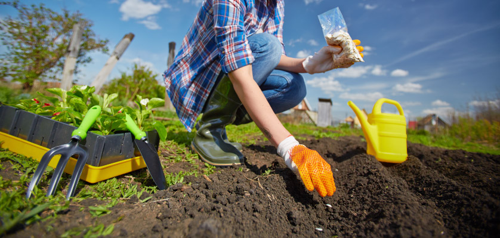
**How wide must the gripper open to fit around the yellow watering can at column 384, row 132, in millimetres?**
Approximately 174 millimetres

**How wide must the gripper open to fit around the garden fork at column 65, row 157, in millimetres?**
Approximately 83 millimetres

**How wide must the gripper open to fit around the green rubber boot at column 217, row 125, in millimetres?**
Approximately 120 millimetres

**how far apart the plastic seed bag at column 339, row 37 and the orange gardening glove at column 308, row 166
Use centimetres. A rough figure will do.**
Approximately 43 centimetres

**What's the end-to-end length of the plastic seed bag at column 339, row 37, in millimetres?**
Approximately 191 millimetres

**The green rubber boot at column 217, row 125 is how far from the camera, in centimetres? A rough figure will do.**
Approximately 104 centimetres

